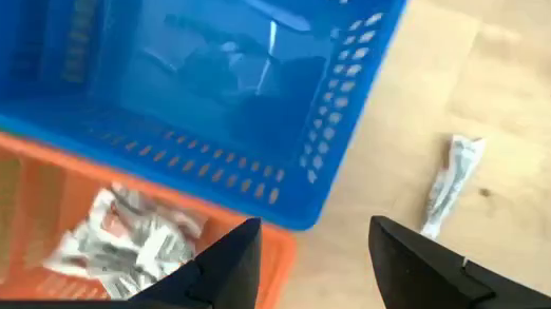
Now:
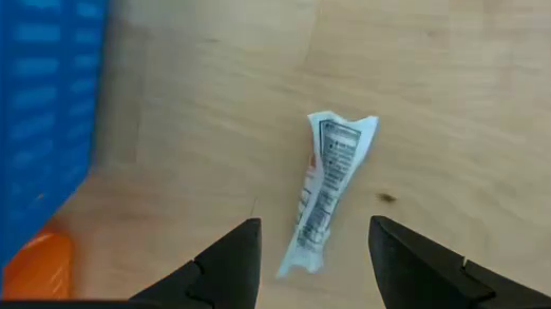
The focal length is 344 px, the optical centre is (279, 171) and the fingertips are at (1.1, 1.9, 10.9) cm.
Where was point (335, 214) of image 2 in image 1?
[455, 201]
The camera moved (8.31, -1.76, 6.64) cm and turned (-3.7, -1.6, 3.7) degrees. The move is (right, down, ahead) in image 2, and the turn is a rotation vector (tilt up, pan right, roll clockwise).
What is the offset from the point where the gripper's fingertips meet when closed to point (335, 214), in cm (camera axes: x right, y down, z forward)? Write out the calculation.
Match in image 1: (455, 201)
Lens distortion: small
Without the rotation = (455, 201) rotated by (3.7, 1.6, -3.7) degrees = (468, 167)
Parallax in x = 468 − 335 = 133 px
Pixels from centre = 468 − 279 = 189 px
Depth = (focal length × move right − pixels from centre × move ahead) / parallax = (344 × 8.31 − 189 × 6.64) / 133 = (2858.64 − 1254.96) / 133 = 1603.68 / 133 = 12.1 cm
Right of the camera = (x − centre x) × depth / focal length = (335 − 279) × 12.1 / 344 = 2.0 cm
Down from the camera = (y − centre y) × depth / focal length = (214 − 171) × 12.1 / 344 = 1.5 cm
Offset = (right, down, depth) − fingertips = (2.0, 1.5, 12.1) − (1.1, 1.9, 10.9) = (0.9, -0.4, 1.2) cm
Would closing now pinch that exact spot? maybe
